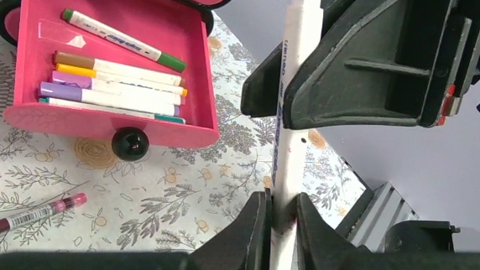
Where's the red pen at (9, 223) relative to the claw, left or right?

left

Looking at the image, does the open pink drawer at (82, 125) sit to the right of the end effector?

no

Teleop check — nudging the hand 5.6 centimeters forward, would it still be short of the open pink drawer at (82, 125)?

yes

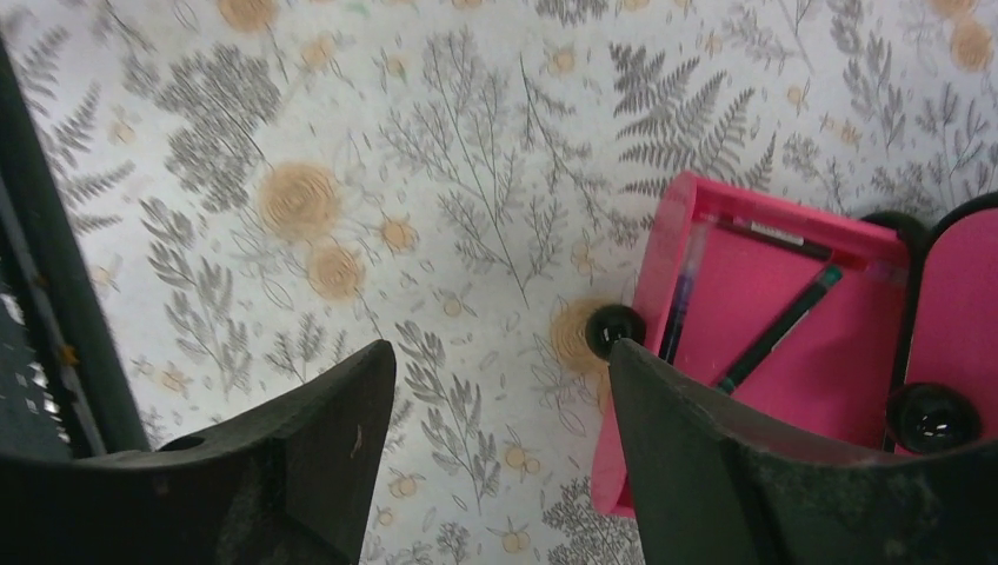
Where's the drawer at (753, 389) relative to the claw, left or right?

right

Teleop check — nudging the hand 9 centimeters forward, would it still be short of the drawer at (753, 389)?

no

